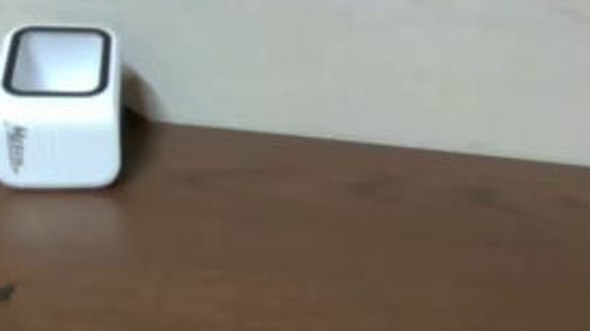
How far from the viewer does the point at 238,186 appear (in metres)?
0.53

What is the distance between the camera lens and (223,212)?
492 millimetres

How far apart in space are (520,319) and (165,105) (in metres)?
0.37

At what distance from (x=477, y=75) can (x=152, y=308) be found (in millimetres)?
343

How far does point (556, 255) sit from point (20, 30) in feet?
1.39

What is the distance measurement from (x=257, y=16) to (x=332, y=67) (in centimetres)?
7.4

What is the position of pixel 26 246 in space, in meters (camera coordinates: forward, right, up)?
(0.437, -0.167, -0.051)

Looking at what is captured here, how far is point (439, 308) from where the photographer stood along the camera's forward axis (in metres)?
0.40

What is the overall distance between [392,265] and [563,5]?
10.54 inches

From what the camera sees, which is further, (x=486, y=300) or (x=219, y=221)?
(x=219, y=221)

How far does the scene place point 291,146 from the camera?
23.84 inches

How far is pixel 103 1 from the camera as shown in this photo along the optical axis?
59.5 centimetres

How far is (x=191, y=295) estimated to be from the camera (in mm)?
400

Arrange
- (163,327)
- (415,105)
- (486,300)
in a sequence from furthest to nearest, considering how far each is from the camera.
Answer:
1. (415,105)
2. (486,300)
3. (163,327)

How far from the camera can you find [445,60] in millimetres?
583

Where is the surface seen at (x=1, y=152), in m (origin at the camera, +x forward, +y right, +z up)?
(0.484, -0.200, 0.008)

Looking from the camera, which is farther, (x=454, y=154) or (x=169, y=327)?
(x=454, y=154)

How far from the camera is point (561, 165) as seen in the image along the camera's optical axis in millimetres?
606

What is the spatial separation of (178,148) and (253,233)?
5.87 inches

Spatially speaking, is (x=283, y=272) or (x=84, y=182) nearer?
(x=283, y=272)

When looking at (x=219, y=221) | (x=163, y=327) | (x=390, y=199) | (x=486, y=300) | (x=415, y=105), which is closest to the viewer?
(x=163, y=327)

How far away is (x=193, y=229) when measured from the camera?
0.47m

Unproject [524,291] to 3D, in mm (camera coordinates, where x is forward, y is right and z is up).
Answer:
(424, 145, -79)
